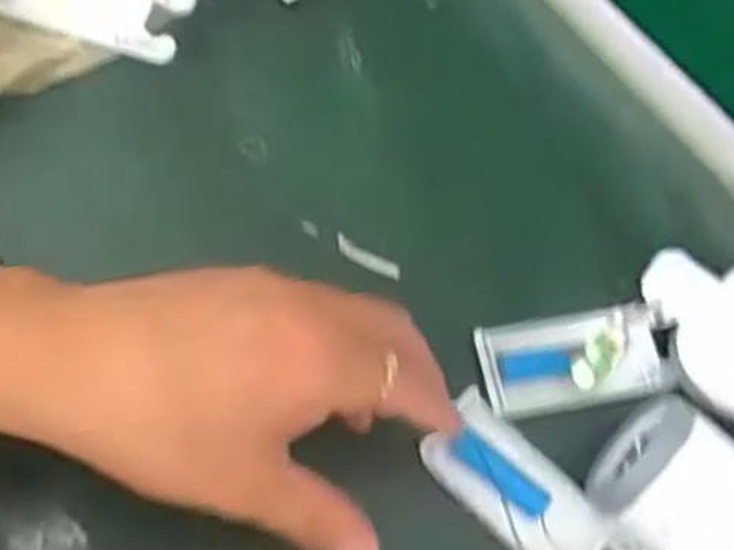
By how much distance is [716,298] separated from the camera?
0.446 m

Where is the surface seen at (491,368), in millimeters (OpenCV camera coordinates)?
(56, 42, 444)

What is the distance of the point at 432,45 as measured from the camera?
1.765ft

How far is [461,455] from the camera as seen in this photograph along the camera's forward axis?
16.90 inches

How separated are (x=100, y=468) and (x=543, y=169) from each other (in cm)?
33.6

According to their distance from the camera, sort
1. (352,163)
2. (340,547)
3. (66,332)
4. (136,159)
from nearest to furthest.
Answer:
(66,332), (340,547), (136,159), (352,163)

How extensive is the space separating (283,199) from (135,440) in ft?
0.750

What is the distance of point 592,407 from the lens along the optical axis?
0.457m

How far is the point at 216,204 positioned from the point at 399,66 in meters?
0.136

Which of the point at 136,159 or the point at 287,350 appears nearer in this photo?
the point at 287,350

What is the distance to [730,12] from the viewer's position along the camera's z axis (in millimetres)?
810

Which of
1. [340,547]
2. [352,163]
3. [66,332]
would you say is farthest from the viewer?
[352,163]

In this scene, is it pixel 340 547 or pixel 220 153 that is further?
pixel 220 153

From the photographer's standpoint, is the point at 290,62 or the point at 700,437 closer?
the point at 700,437

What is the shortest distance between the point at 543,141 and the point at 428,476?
0.703 feet

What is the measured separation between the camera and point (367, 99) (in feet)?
1.729

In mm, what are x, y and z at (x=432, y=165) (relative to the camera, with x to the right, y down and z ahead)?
(38, -64, 548)

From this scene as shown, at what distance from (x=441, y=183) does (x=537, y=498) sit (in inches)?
7.66

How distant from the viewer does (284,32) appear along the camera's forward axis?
50.8 centimetres

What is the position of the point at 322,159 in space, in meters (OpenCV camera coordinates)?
(-0.024, -0.063, 0.512)

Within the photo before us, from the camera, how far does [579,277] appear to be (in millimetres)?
543

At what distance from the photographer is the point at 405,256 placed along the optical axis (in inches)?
21.30

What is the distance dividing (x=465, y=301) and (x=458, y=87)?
0.122 metres
